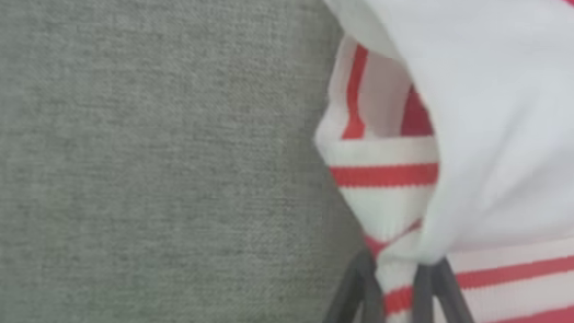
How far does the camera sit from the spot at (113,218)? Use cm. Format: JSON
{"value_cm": 14}
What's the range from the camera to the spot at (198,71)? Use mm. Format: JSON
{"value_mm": 155}
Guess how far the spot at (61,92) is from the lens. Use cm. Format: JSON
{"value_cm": 15}
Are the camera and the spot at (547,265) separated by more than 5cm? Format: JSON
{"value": true}
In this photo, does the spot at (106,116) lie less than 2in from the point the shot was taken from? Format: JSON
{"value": false}
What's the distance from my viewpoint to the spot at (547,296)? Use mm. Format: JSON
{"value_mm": 108}
